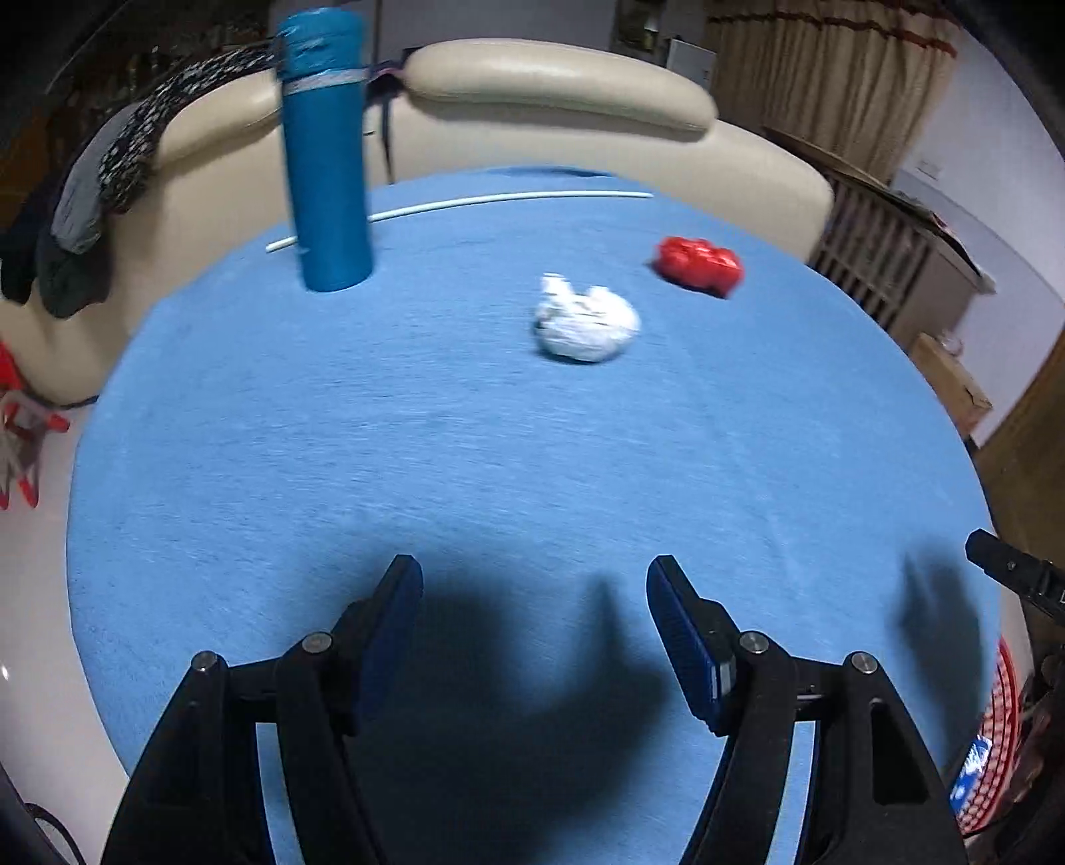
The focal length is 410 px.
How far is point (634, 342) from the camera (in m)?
0.255
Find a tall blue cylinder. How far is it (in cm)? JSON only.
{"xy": [325, 154], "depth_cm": 18.3}
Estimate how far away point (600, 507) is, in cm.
17.3
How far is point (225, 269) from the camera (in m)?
0.290
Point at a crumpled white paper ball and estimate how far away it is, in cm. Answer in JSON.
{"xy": [586, 325], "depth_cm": 20.1}
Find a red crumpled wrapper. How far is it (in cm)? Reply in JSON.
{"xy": [698, 263], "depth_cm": 29.9}
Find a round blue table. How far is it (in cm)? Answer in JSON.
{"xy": [466, 466], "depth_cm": 17.8}
